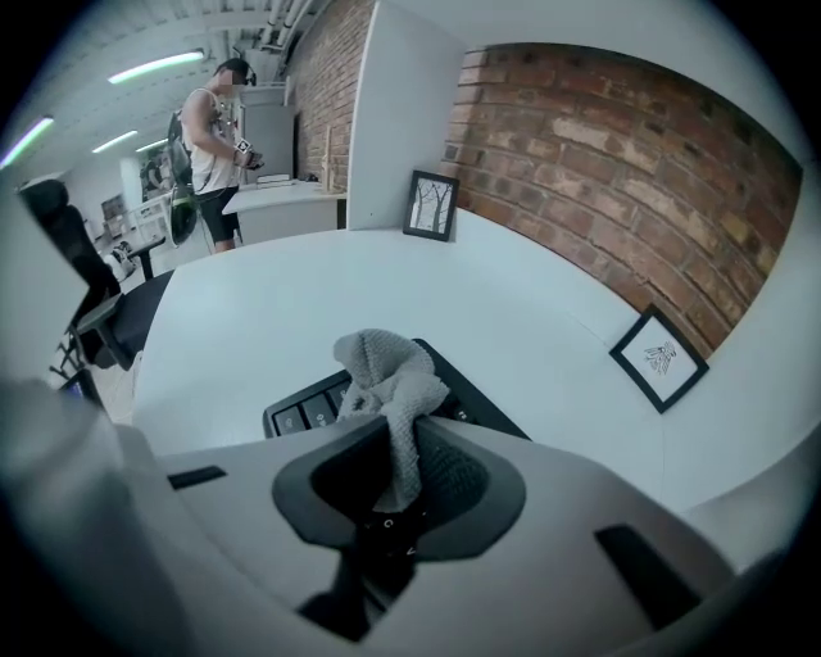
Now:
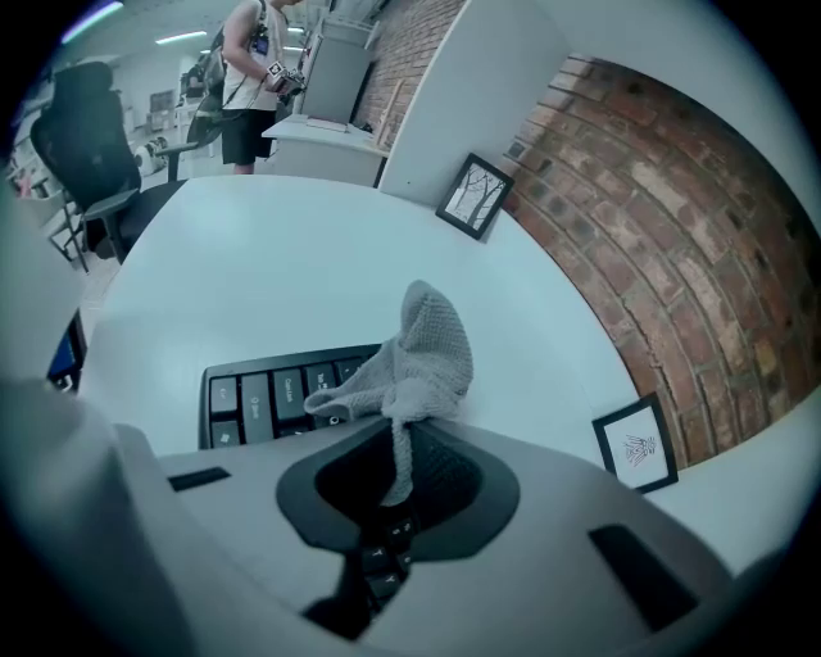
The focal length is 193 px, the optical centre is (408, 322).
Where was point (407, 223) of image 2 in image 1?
[383, 249]
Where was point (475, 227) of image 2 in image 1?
[441, 231]
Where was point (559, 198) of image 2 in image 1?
[502, 178]
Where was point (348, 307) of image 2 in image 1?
[366, 327]
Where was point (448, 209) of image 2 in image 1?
[412, 225]
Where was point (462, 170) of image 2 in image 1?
[412, 187]
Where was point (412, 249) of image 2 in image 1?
[397, 267]
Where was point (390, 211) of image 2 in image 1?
[365, 243]
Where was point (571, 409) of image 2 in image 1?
[585, 349]
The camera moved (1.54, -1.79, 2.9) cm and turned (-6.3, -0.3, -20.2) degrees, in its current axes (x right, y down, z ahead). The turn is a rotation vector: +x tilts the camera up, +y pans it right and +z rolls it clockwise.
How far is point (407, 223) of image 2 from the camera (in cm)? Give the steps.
In image 1: (383, 249)
Lens distortion: small
Without the rotation = (383, 249) rotated by (6.3, 0.3, 20.2) degrees = (415, 220)
Shift in x = 415 − 407 = 8 px, too small to triangulate
Depth by eye ≈ 30.9 cm
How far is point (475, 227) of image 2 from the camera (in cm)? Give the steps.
In image 1: (441, 231)
Lens distortion: too large to triangulate
Depth by eye ≈ 38.6 cm
